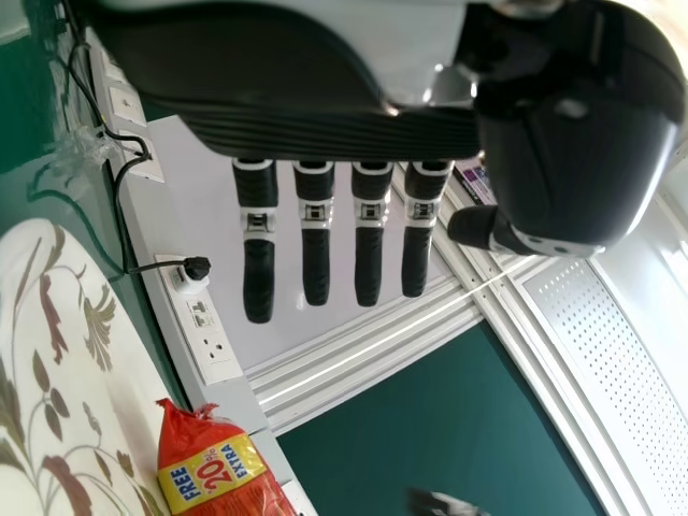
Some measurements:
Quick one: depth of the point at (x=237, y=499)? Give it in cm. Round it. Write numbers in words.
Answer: Eighteen centimetres
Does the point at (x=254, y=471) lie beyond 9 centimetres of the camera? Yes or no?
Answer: Yes
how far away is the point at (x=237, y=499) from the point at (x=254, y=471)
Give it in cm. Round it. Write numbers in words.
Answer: Two centimetres
